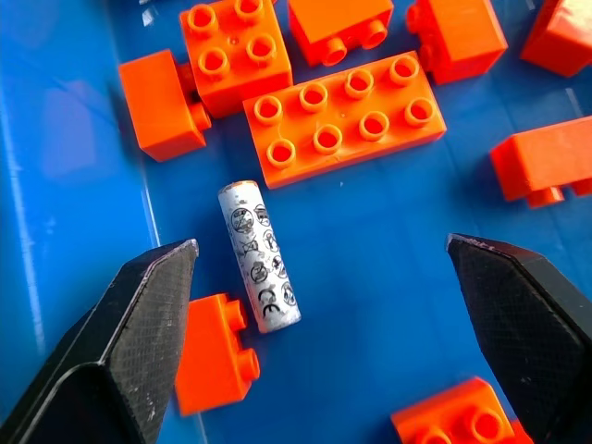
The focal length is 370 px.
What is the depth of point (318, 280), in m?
0.120
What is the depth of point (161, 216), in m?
0.126
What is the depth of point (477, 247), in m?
0.085
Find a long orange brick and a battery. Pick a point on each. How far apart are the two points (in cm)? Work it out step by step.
Long orange brick: pixel (342, 116), depth ≈ 11.9 cm
Battery: pixel (258, 254), depth ≈ 11.0 cm
Offset in the image plane ≈ 5.2 cm
Depth offset = 11.9 − 11.0 = 0.9 cm
Total distance = √(offset in the image plane² + depth offset²) = √(5.2² + 0.9²) = 5.3 cm
